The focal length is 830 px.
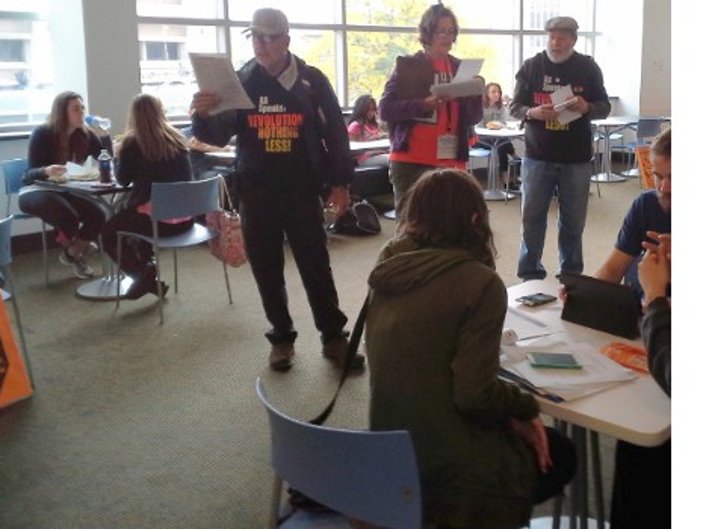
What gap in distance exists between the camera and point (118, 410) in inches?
129

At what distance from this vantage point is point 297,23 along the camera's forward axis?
26.5ft

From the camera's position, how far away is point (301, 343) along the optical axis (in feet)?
13.2

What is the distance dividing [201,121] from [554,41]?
188 centimetres

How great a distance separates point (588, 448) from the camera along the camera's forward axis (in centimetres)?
240

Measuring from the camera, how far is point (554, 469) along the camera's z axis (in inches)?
68.8

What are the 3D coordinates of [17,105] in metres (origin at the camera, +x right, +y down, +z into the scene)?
(-2.67, -1.27, 6.49)

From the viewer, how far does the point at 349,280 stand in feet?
17.2

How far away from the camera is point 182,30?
24.1 feet

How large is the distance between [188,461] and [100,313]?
196 centimetres

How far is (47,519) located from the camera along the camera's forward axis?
97.3 inches

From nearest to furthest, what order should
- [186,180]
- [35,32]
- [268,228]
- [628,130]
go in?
1. [268,228]
2. [186,180]
3. [35,32]
4. [628,130]

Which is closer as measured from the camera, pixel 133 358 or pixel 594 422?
pixel 594 422

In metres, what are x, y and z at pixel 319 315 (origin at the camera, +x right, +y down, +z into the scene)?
(-0.15, 0.23, 3.71)

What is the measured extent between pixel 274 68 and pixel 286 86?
9 cm

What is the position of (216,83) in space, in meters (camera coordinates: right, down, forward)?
(-0.54, -0.72, 3.27)

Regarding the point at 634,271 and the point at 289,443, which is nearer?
the point at 289,443

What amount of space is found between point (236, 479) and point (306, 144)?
1.43 m

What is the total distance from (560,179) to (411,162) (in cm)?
87

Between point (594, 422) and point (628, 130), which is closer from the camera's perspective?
point (594, 422)

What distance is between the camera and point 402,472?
4.45 feet

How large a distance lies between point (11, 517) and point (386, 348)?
149 cm

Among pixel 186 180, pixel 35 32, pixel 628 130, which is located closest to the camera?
pixel 186 180
